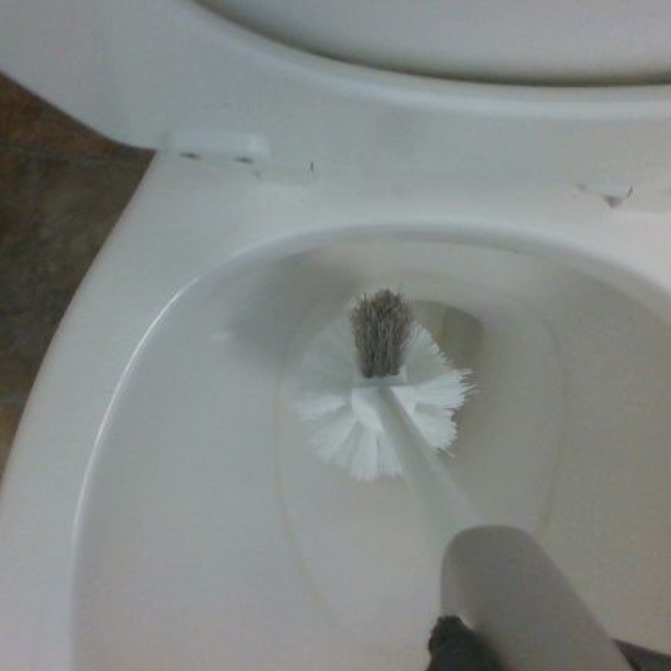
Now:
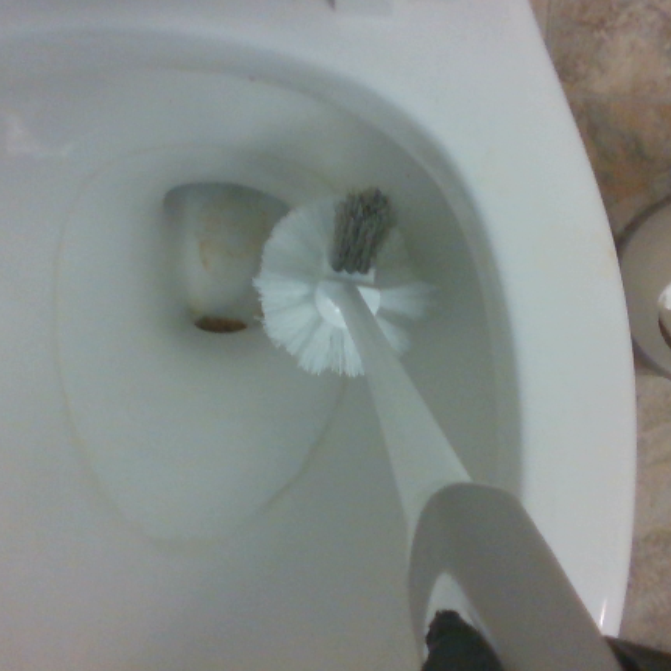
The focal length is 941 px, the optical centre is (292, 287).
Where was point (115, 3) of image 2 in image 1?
[414, 200]
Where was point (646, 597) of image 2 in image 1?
out of view
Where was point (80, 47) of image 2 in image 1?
[372, 231]
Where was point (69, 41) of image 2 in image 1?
[366, 228]
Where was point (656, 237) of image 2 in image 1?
out of view
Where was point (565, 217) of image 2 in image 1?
out of view
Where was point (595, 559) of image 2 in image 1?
out of view
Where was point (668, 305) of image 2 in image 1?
out of view
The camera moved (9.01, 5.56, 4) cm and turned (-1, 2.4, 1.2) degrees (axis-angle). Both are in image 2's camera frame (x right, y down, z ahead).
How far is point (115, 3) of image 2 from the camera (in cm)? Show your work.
Same point in image 1: (414, 200)
Lens distortion: small
Without the rotation = (414, 200) rotated by (1, -2.4, -1.2) degrees = (372, 182)
Shift in x = 372 - 115 = 257 px
Pixels from centre = 372 - 292 = 80 px
Depth = (focal length * move right - pixels from centre * move ahead) / shift = (941 * 9.01 - 80 * 4) / 257 = (8478.41 - 320) / 257 = 8158.41 / 257 = 31.7 cm
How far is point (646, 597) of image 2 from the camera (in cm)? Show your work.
Same point in image 1: out of view, so can't triangulate
Depth ≈ 69.4 cm
